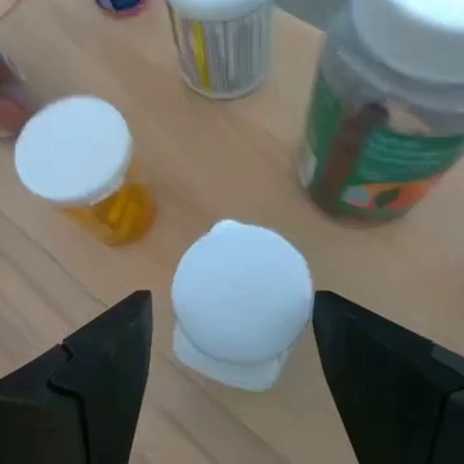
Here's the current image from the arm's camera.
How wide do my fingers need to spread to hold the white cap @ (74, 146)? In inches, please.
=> Just about 2 in.
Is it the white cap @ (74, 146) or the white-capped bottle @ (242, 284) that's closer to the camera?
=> Looks like the white-capped bottle.
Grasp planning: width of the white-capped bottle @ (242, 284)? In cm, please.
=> Roughly 4 cm.
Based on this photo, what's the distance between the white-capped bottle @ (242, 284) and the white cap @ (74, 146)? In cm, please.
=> roughly 9 cm
